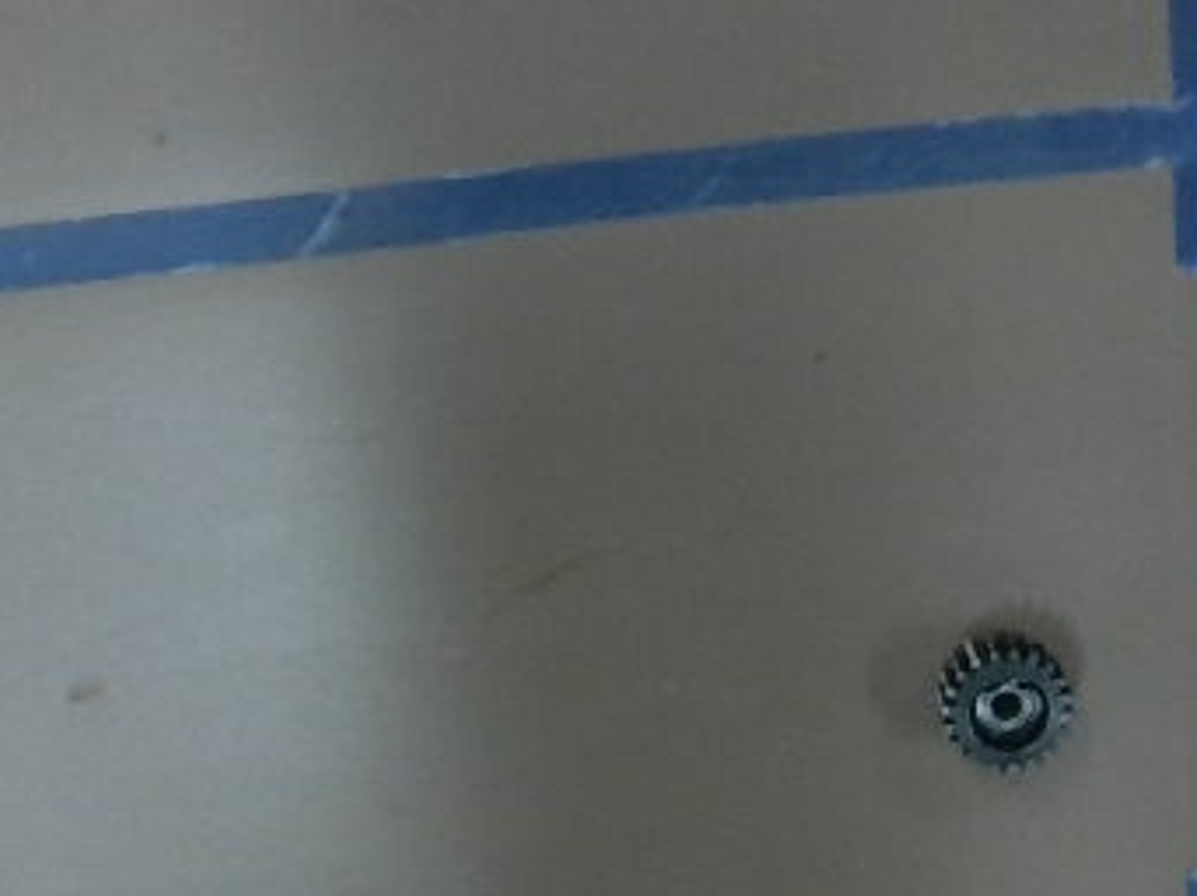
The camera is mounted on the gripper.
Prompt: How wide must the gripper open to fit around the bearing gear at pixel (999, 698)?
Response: The breadth of the bearing gear at pixel (999, 698) is about 23 millimetres.

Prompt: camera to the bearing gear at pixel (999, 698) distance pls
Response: The distance from the camera to the bearing gear at pixel (999, 698) is 271 millimetres.

